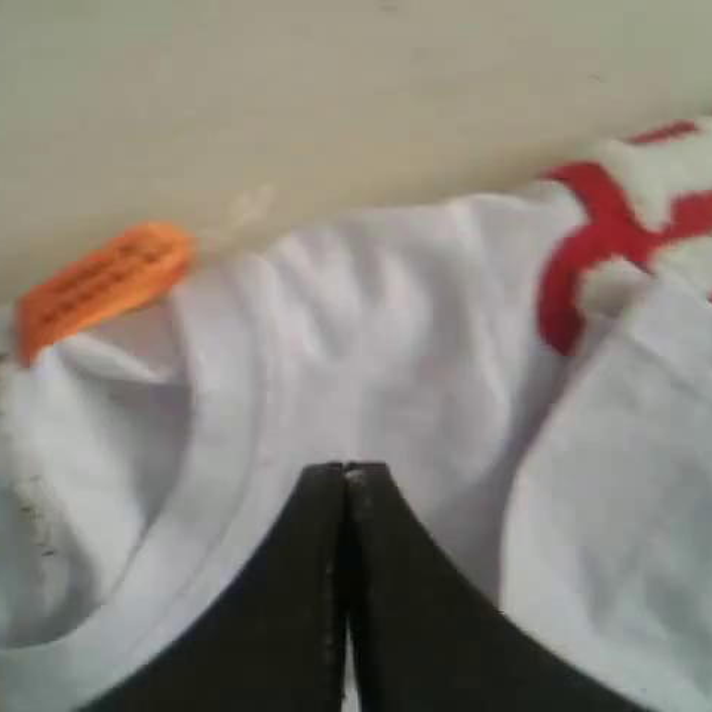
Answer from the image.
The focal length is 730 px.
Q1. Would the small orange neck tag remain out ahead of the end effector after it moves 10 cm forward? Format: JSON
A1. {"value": false}

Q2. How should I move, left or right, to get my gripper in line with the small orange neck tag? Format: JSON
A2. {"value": "left"}

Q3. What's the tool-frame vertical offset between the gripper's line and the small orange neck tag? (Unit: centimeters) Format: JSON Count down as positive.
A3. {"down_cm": -1.8}

